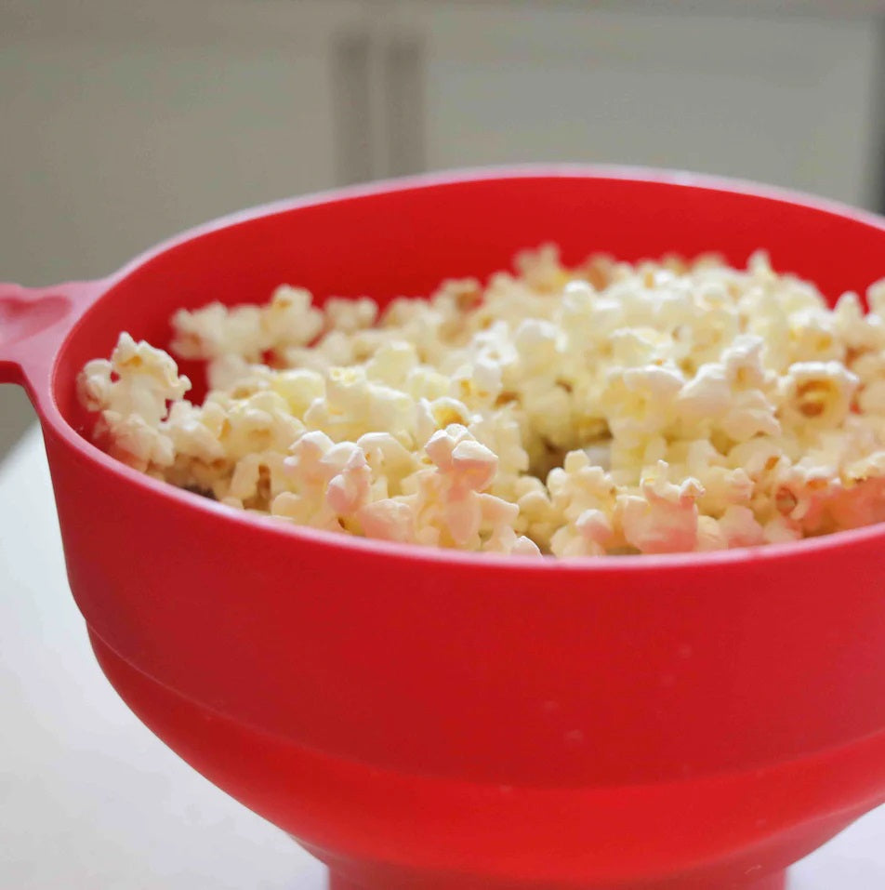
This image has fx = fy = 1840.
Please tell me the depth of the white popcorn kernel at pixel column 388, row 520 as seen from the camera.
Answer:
16.2 in
